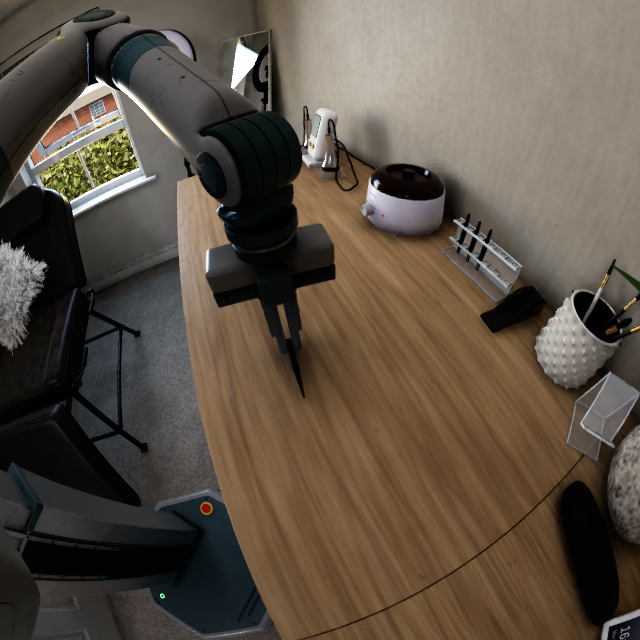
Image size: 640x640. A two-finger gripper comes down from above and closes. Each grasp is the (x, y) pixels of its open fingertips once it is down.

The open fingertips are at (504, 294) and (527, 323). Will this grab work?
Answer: Yes

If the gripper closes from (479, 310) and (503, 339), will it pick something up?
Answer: No

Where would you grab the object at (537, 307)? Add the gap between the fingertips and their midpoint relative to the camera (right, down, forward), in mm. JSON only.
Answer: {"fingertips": [[505, 296], [525, 321]], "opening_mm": 61, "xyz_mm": [337, -19, 430]}

